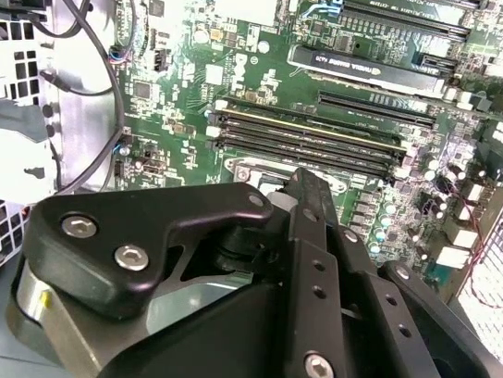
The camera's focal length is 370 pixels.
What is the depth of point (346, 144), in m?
0.29
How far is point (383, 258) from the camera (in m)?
0.34
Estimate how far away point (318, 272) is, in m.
0.09
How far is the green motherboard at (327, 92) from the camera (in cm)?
27.9
